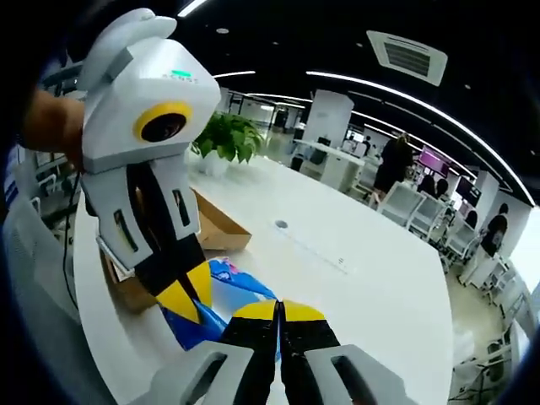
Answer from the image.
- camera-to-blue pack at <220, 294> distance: 13 centimetres
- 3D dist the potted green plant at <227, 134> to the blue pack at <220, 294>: 67 centimetres
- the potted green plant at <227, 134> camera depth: 65 centimetres
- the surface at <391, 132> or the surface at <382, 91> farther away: the surface at <391, 132>
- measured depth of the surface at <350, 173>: 309 centimetres
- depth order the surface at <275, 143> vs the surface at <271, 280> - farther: the surface at <275, 143>
